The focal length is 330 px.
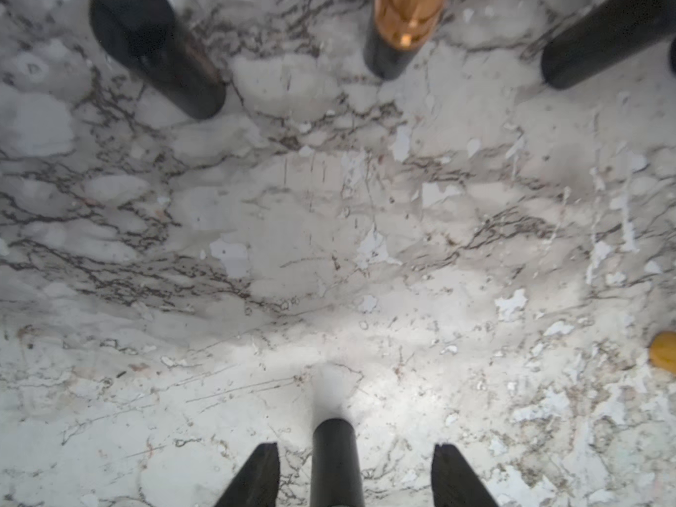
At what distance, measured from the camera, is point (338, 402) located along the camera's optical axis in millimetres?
147

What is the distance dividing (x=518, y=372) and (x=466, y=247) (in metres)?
0.063

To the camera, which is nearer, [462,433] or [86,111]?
[86,111]

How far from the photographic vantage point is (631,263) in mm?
149

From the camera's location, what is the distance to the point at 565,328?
0.493 feet

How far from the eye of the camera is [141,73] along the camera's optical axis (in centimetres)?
9.3

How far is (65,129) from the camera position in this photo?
12.9cm

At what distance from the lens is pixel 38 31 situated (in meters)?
0.125

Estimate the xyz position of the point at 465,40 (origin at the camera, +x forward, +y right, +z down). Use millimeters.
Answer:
(134, 51, -79)

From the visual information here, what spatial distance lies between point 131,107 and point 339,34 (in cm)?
8.2

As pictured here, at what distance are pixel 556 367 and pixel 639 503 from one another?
9.5 cm

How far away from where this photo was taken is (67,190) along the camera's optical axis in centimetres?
13.1

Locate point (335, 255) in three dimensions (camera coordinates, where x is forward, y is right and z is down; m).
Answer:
(0.140, -0.001, 0.001)

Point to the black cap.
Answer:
[338,480]

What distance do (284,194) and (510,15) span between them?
0.369 ft

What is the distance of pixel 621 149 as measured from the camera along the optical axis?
0.467ft

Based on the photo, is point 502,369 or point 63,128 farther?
point 502,369
